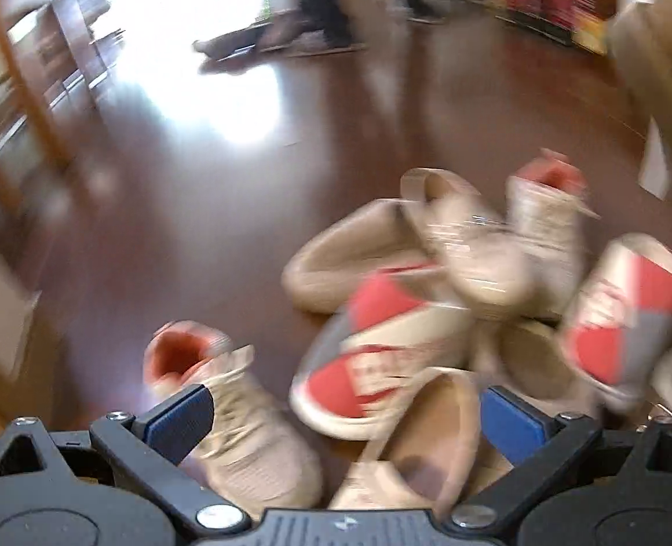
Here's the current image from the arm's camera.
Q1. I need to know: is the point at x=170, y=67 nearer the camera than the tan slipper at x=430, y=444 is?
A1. No

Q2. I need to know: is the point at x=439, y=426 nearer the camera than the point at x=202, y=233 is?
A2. Yes

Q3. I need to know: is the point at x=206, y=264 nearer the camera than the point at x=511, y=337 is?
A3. No

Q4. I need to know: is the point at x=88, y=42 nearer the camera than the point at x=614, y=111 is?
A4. No

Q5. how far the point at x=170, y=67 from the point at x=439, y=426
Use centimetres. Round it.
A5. I get 162 cm.

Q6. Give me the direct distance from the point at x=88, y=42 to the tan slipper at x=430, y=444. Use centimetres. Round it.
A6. Around 273 cm.

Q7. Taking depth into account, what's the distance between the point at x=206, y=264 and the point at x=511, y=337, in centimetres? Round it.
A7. The distance is about 42 cm.

